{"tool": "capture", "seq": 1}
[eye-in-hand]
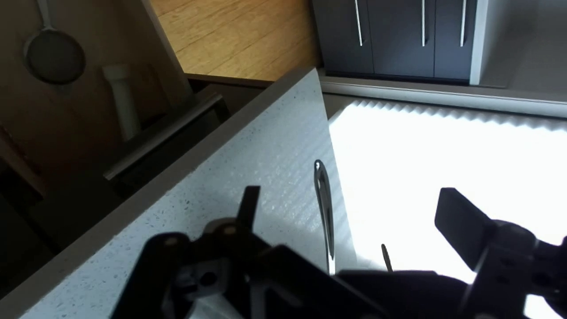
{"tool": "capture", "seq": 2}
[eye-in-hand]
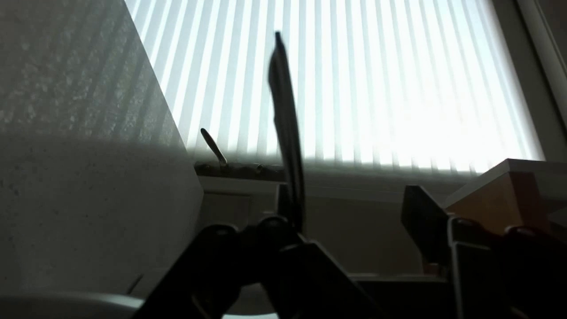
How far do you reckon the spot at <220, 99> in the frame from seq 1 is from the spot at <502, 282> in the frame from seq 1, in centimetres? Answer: 42.0 cm
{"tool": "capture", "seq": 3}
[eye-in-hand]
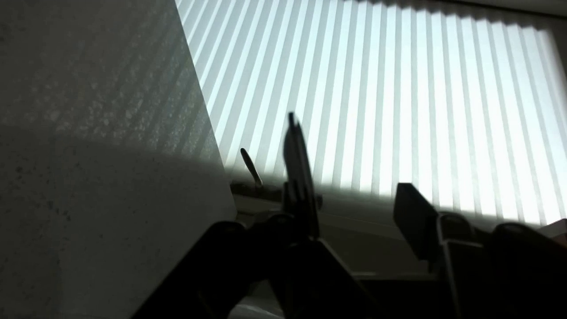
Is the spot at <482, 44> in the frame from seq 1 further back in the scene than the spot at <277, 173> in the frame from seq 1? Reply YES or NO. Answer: YES
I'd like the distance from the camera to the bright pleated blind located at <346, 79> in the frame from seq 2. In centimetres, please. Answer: 96.2 cm
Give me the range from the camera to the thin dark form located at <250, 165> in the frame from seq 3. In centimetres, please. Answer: 80.7 cm
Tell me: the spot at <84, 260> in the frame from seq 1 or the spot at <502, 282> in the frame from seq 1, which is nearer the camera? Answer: the spot at <502, 282> in the frame from seq 1
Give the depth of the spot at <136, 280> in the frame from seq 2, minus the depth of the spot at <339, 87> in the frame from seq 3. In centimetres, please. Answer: -62.1 cm
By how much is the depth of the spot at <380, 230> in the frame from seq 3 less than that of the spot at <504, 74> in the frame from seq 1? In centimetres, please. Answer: 146.8 cm
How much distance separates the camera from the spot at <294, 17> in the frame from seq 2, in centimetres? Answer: 104.6 cm
